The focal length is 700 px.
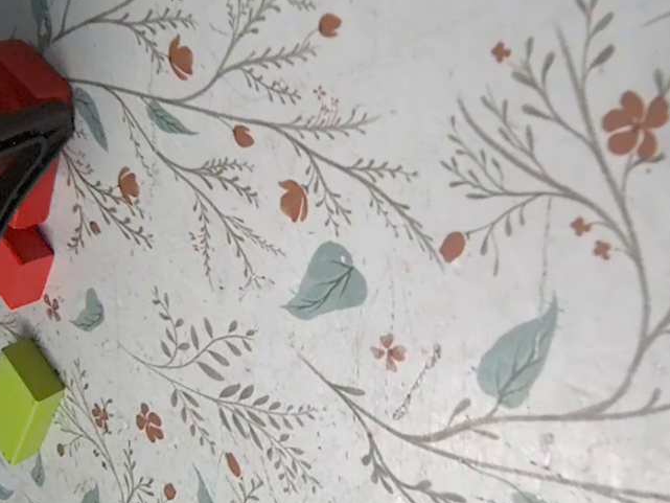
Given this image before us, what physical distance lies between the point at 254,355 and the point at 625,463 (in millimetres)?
122

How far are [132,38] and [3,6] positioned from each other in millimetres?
74

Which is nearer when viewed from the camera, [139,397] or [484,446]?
[484,446]

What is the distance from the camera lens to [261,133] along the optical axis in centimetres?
21.0

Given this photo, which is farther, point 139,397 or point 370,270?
point 139,397

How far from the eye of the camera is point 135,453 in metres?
0.300

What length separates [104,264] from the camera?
0.278 meters

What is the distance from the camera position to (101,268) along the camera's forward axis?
27.9 centimetres

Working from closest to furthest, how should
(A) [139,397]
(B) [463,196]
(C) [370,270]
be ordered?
(B) [463,196] < (C) [370,270] < (A) [139,397]

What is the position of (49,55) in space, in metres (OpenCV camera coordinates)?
(-0.103, -0.065, 0.266)

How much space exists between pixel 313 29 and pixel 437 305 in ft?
0.246

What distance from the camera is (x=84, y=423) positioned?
32.1cm

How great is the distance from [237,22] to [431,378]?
0.108 m

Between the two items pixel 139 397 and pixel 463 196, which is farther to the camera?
pixel 139 397

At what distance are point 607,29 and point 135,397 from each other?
22.2 cm

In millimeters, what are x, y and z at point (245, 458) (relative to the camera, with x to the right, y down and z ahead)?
(-33, 71, 254)

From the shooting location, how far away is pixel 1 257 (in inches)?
11.70

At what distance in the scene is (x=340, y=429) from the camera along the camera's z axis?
0.219m

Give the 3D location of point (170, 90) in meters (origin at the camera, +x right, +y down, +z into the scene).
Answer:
(-0.052, -0.046, 0.229)

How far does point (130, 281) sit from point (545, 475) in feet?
0.548

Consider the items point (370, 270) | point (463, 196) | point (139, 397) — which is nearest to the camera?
point (463, 196)

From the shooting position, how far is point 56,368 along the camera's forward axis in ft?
1.062

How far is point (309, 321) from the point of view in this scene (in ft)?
0.709
